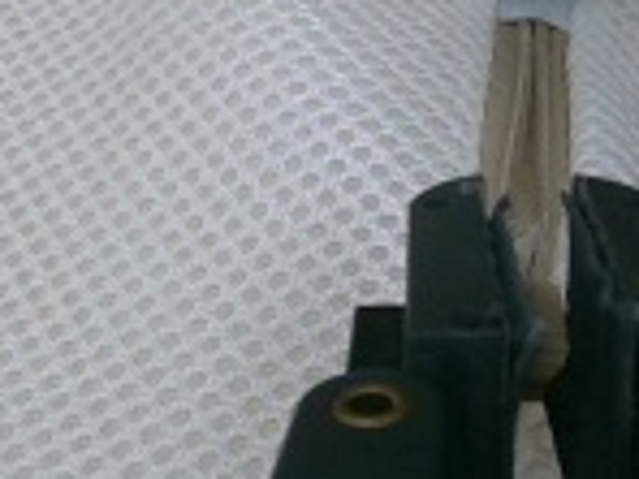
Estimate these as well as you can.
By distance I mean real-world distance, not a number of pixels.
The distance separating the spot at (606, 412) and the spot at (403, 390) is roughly 0.7 in.
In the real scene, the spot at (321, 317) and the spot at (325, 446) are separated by 3.2 in, point to point.
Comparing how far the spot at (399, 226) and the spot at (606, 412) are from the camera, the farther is the spot at (399, 226).
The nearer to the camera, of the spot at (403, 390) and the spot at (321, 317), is the spot at (403, 390).
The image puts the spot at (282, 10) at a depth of 6.6 in.
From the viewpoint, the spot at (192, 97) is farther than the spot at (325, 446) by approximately 3.8 in.
